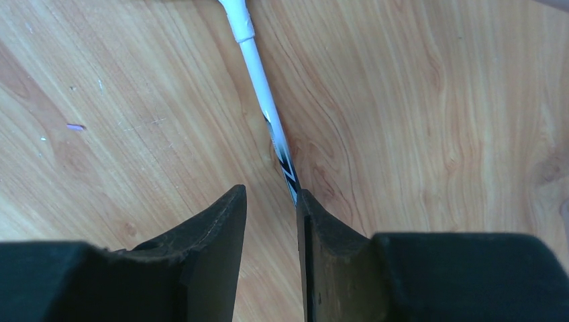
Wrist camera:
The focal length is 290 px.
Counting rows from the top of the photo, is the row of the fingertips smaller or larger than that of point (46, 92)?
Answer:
larger
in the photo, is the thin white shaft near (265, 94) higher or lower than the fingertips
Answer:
higher
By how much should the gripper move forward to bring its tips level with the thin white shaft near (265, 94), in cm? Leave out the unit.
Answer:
3.3
